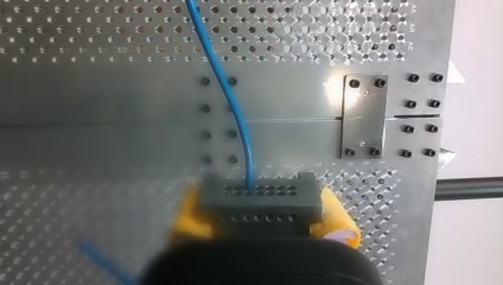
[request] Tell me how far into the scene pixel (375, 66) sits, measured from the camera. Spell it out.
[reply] Four hundred thirteen millimetres
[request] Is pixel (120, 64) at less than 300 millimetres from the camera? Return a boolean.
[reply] False
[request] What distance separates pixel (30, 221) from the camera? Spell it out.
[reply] Four hundred seventeen millimetres
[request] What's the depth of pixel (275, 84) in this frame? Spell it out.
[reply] Four hundred eight millimetres
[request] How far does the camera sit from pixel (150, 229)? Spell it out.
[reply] Four hundred thirty-two millimetres
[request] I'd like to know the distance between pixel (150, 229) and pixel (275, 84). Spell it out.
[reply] Two hundred twenty-nine millimetres
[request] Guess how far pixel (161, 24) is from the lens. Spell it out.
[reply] Three hundred eighty-three millimetres
